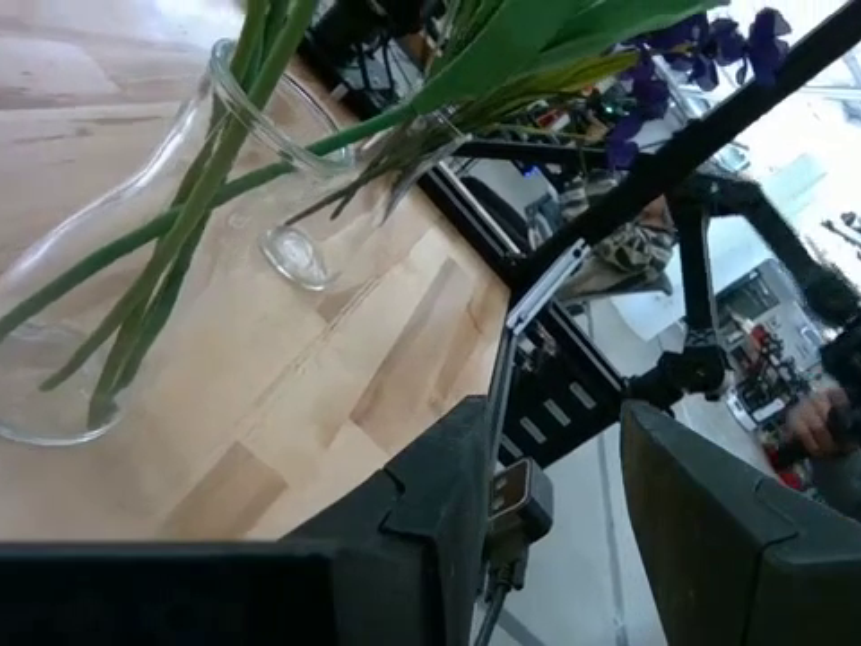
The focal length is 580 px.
<question>Project the fingertip-to-vase located at (6, 357) vector onto the approach axis: how long is it in cm?</question>
<answer>7.3 centimeters</answer>
<question>In image terms, is the vase located at (6, 357) left of the end effector?</question>
<answer>yes</answer>
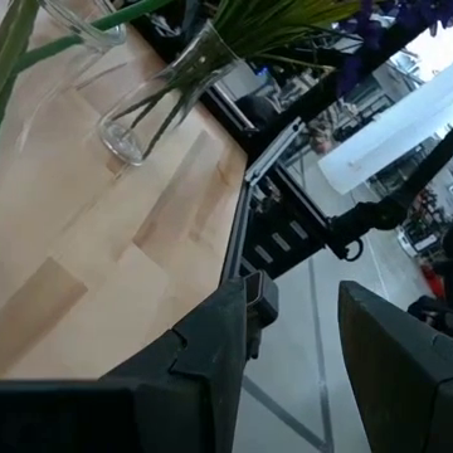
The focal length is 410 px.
<question>Project the fingertip-to-vase located at (205, 61) vector onto the approach axis: how long is it in cm?</question>
<answer>26.5 centimeters</answer>
<question>In image terms, is the vase located at (205, 61) left of the end effector?</question>
<answer>yes</answer>
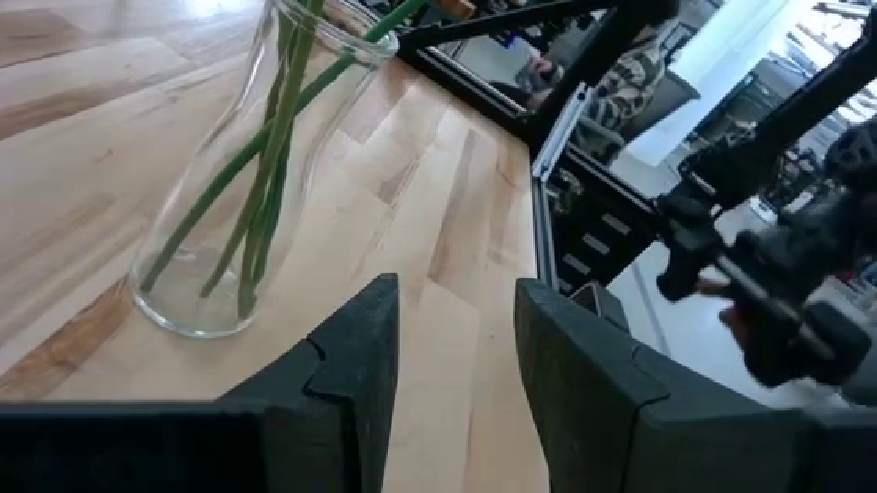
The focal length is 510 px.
<question>Project the fingertip-to-vase located at (217, 242) vector onto the approach axis: how long is it in cm?</question>
<answer>8.9 centimeters</answer>
<question>In image terms, is the vase located at (217, 242) left of the end effector?</question>
<answer>yes</answer>
